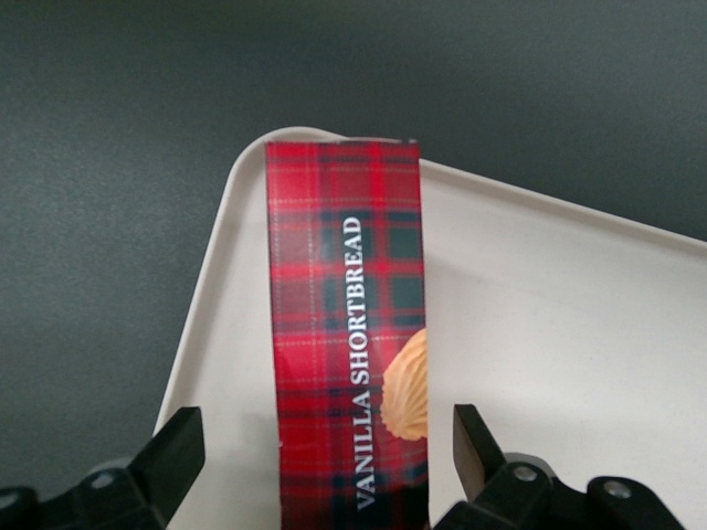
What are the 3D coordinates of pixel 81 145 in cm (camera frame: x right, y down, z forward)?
(-12.9, -5.9, 20.0)

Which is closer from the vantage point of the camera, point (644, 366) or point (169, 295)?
point (169, 295)

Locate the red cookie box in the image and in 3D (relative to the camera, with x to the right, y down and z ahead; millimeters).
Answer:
(345, 332), at (-3, 17, 116)

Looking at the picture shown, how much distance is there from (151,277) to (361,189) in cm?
12.7

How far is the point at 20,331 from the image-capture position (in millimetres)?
187

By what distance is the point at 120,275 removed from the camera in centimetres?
19.6

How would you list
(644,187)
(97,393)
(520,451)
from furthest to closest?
(644,187) → (520,451) → (97,393)

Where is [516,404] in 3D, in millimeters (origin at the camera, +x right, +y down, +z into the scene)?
(81, 67, 215)

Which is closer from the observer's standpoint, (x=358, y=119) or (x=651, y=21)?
(x=358, y=119)

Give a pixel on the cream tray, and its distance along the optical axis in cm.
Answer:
(552, 310), 22.4 cm

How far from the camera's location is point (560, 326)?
22.3 cm

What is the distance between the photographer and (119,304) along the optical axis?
0.637 ft

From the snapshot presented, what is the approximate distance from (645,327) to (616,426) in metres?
0.055

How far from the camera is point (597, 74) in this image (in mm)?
245

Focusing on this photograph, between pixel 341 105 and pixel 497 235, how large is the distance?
0.105 meters

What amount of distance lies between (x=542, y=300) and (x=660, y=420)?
89 millimetres

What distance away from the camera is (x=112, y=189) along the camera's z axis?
7.86 inches

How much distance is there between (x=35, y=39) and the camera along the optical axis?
0.203m

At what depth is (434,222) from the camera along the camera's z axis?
22.0 cm
